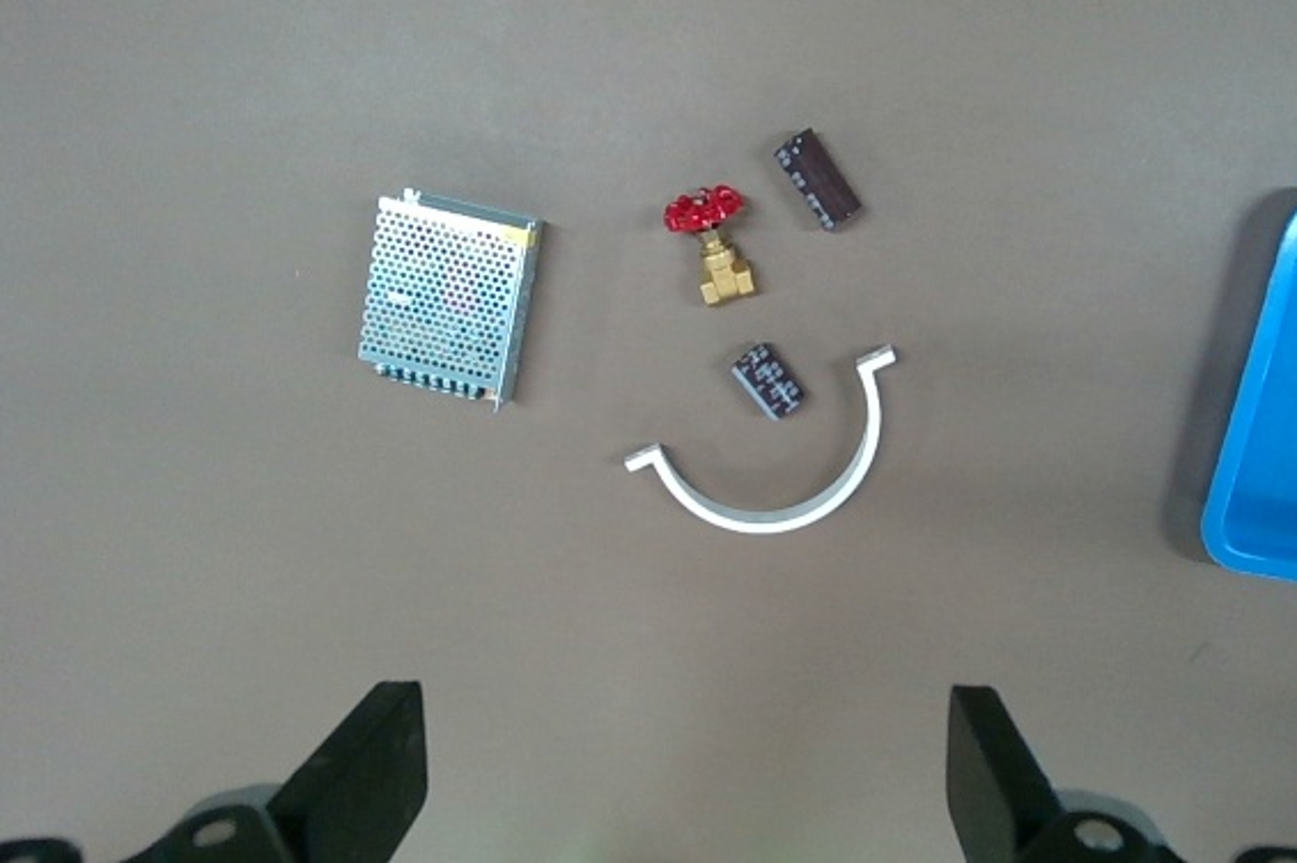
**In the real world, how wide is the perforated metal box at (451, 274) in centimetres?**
10.6

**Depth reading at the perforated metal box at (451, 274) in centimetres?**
58.7

